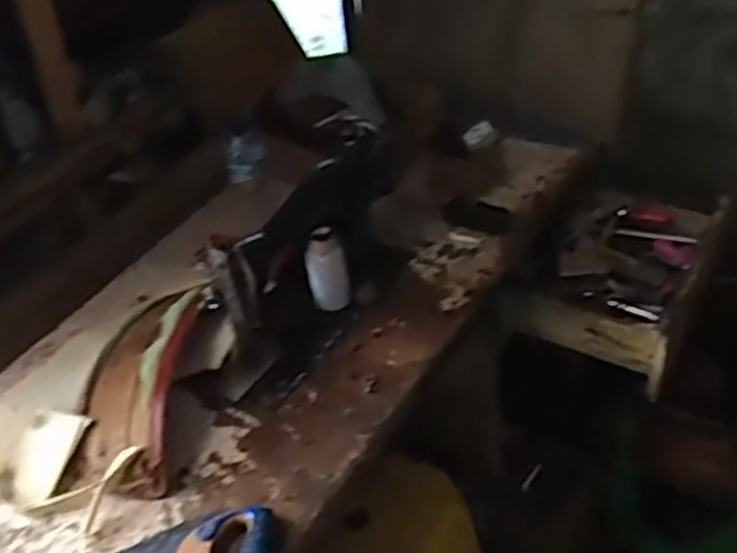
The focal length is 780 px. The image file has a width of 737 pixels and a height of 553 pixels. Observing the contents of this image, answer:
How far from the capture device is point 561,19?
135.9 centimetres

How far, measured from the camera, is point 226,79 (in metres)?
1.488

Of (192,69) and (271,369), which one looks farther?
(192,69)

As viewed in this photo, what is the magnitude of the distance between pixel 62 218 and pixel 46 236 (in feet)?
0.140

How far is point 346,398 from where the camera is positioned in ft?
3.326

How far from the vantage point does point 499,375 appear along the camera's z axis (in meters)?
1.442

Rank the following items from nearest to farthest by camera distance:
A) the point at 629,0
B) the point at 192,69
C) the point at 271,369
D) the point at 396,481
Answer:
the point at 271,369
the point at 396,481
the point at 629,0
the point at 192,69

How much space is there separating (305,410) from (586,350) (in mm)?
471

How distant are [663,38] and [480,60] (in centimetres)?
34.6

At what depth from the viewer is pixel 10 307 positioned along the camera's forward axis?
1215 mm

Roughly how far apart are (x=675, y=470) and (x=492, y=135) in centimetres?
69.8

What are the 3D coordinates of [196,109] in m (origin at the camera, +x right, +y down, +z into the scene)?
(-0.324, -0.315, 1.466)

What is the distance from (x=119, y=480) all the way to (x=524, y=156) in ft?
2.819

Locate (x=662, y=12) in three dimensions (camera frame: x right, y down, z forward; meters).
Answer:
(0.486, -0.436, 1.281)

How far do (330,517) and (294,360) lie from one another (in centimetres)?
25.6

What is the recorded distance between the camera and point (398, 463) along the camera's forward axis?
1186mm

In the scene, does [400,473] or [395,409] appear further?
[400,473]

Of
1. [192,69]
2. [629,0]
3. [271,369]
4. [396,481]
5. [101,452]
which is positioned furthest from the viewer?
[192,69]

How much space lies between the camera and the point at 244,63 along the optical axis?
1.497 m

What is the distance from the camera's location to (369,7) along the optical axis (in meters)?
1.591

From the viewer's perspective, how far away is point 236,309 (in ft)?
3.425

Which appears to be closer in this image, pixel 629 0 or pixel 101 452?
pixel 101 452

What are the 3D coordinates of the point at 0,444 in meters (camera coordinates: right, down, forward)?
(-0.466, 0.213, 0.988)
